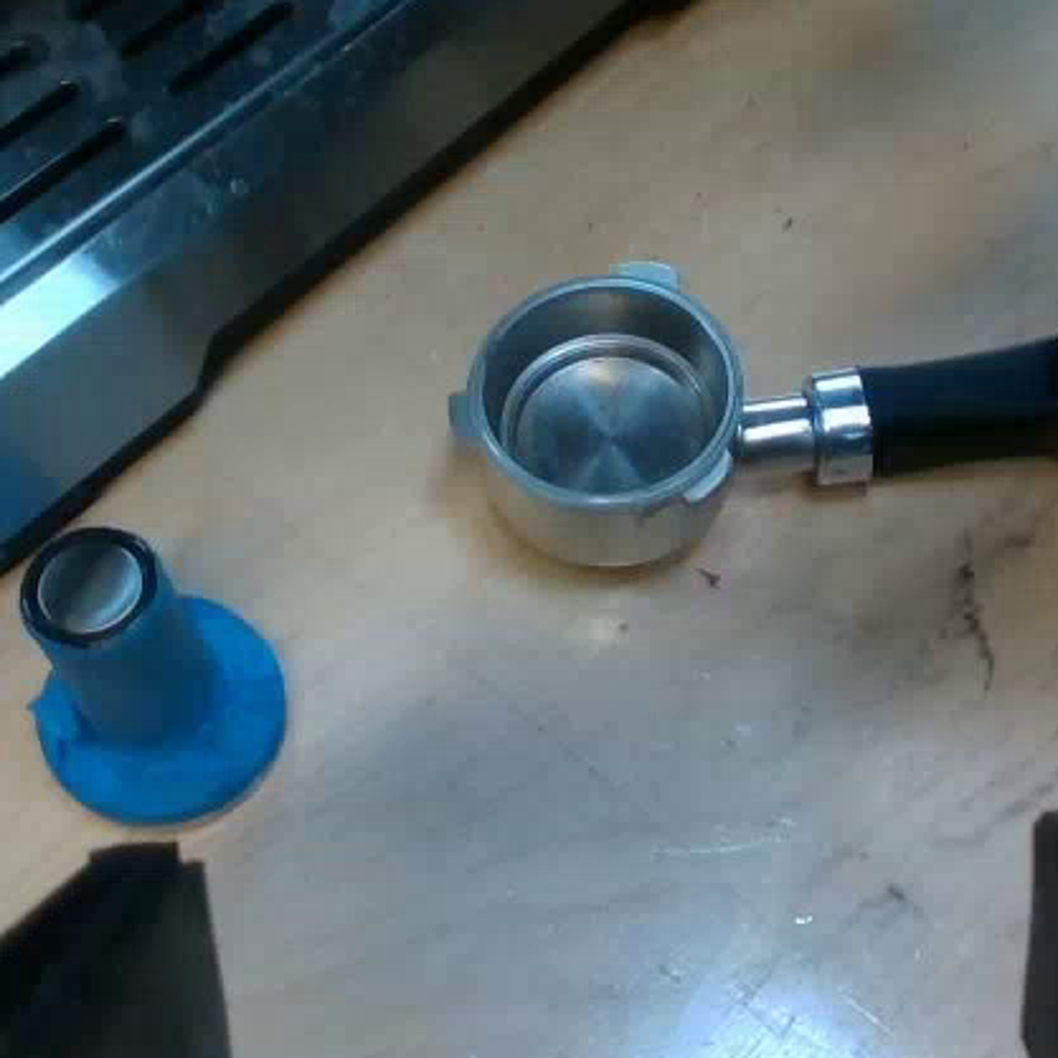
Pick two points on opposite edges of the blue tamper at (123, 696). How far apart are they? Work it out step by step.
Physical size: about 4.7 cm
Edges: (59, 778), (202, 599)
Size in the image = sqrt((202 - 59)^2 + (778 - 599)^2) = 229 px
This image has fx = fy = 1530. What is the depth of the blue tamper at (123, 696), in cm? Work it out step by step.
Distance from the camera = focal length * physical size / size in the image = 1530 * 4.7 / 229 = 31.4 cm
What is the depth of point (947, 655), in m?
0.350
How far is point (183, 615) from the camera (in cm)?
29.4
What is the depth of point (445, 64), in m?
0.359
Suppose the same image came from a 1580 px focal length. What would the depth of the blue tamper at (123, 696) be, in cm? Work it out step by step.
Distance from the camera = focal length * physical size / size in the image = 1580 * 4.7 / 229 = 32.4 cm
